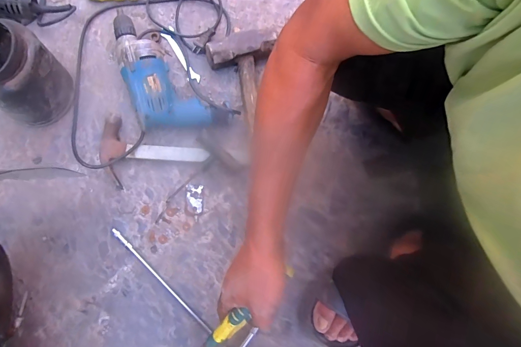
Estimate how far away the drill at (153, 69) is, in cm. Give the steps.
Endpoints: (118, 11), (224, 120)
Real span ≈ 29.3 cm
Span in the image = √((224 - 118)² + (120 - 11)²) = 152 px
Focal length ≈ 300 px
Depth = focal length × real span / span in the image = 300 × 29.3 / 152 = 57.8 cm
